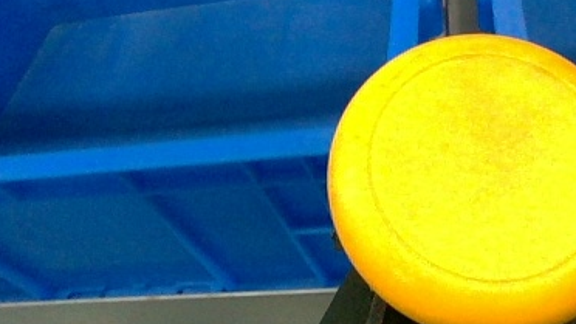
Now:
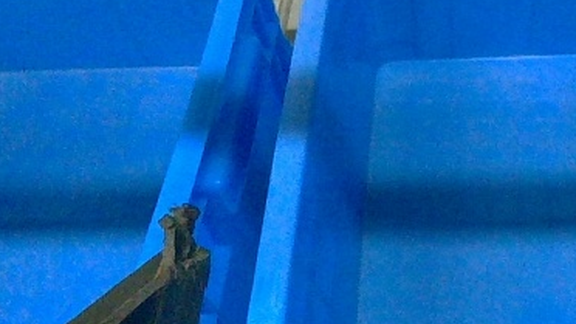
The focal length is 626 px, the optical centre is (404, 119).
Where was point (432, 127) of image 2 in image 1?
[569, 14]
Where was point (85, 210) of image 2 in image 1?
[259, 107]
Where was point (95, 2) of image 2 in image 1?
out of view
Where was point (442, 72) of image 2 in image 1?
out of view
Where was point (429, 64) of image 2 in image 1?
out of view
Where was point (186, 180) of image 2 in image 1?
out of view
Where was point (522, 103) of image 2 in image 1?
out of view
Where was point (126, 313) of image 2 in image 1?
on the gripper
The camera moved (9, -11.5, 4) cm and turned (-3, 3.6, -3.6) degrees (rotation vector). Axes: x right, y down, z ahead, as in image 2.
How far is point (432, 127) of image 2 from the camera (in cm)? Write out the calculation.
Same point in image 1: (569, 14)
Lens distortion: small
Corrected for the turn = (569, 14) rotated by (3, -3.6, 3.6) degrees = (536, -9)
Disparity in y = -9 - 127 = -136 px
Pixels from centre = -9 - 119 = -128 px
Depth = (focal length * move down - pixels from centre * move ahead) / disparity = (626 * (-11.5) - (-128) * 4) / (-136) = (-7199 - (-512)) / (-136) = -6687 / (-136) = 49.2 cm
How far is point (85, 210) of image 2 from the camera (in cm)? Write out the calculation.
Same point in image 1: (259, 107)
Lens distortion: small
Corrected for the turn = (259, 107) rotated by (3, -3.6, 3.6) degrees = (219, 63)
Disparity in y = 63 - 210 = -147 px
Pixels from centre = 63 - 119 = -56 px
Depth = (focal length * move down - pixels from centre * move ahead) / disparity = (626 * (-11.5) - (-56) * 4) / (-147) = (-7199 - (-224)) / (-147) = -6975 / (-147) = 47.4 cm
